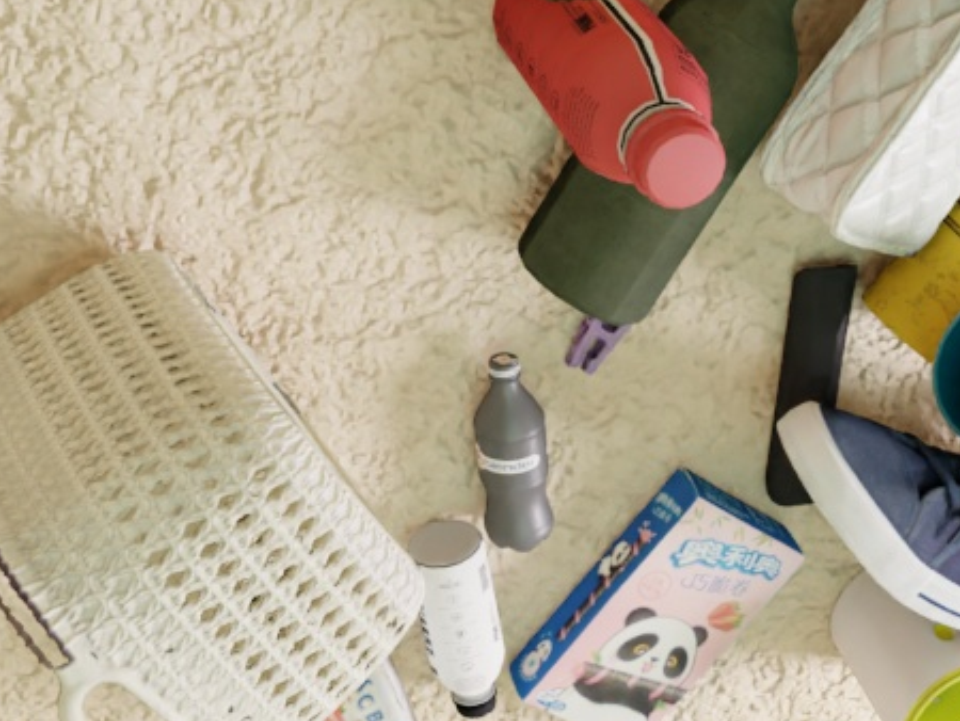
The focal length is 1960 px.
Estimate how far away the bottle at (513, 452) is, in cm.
98.3
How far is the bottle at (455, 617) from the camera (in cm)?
102.7
